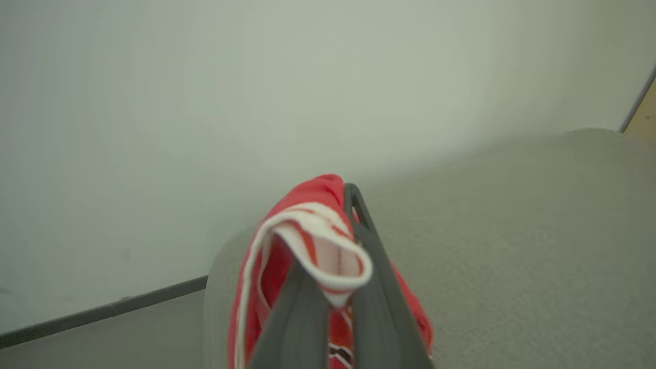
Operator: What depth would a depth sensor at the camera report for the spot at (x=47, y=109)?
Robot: 15.5 in
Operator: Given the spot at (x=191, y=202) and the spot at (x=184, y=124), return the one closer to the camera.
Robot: the spot at (x=184, y=124)
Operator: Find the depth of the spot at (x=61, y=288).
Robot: 22.6 in
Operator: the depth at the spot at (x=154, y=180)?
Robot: 20.2 in
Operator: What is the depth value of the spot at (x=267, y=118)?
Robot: 20.0 in
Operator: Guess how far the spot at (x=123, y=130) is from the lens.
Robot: 17.6 in
